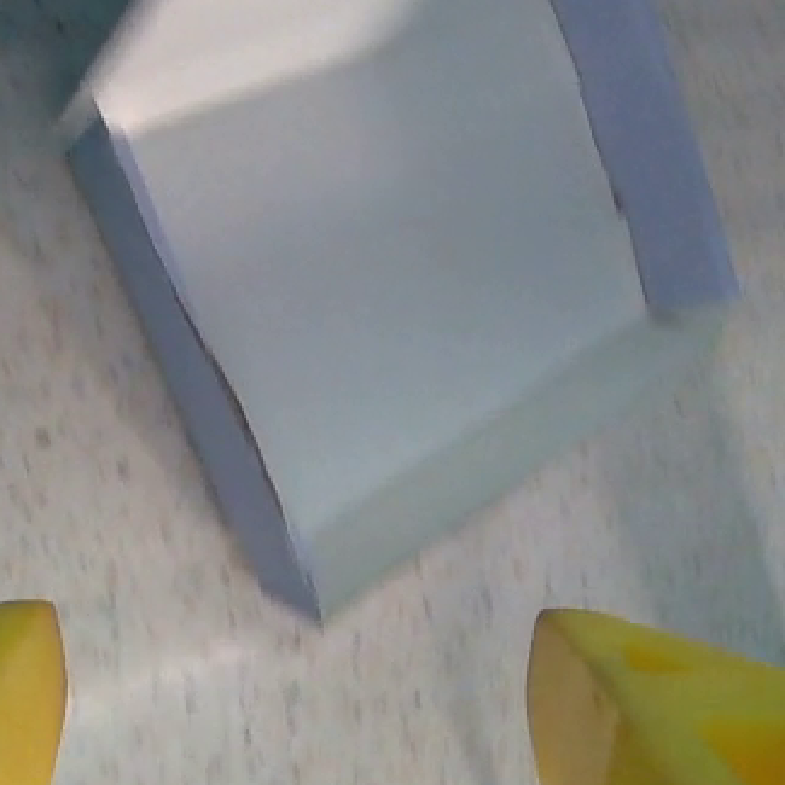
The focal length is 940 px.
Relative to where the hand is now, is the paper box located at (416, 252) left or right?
right

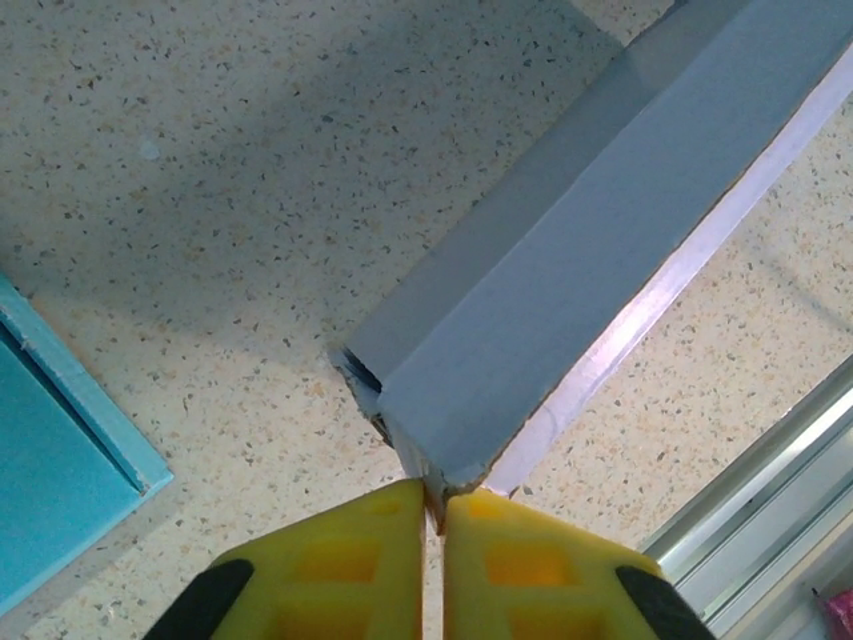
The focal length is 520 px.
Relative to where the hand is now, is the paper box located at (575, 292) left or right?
right

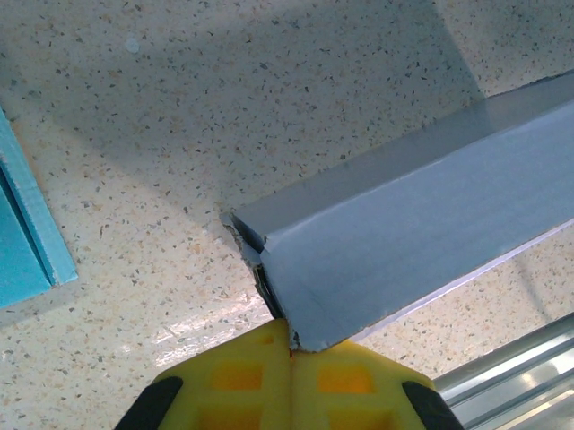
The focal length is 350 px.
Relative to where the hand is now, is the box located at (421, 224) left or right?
right

